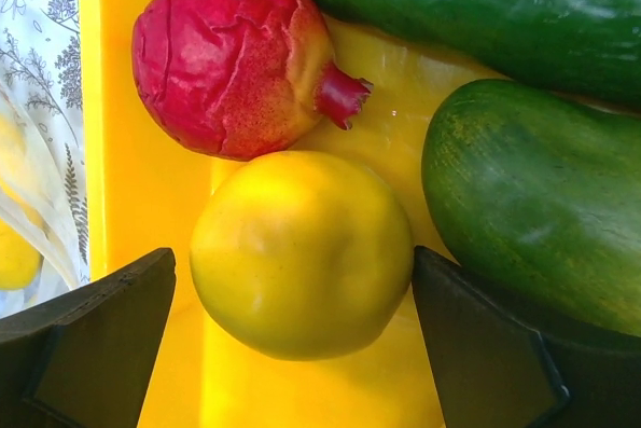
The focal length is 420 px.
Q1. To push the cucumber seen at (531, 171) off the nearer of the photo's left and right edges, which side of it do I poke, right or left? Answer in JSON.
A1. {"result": "left"}

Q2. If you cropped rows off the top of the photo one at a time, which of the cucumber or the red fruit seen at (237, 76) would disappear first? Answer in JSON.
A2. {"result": "the red fruit"}

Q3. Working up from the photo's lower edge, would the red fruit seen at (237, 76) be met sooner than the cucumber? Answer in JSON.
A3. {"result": "no"}

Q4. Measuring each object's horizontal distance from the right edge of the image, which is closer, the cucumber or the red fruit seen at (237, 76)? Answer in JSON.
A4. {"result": "the cucumber"}

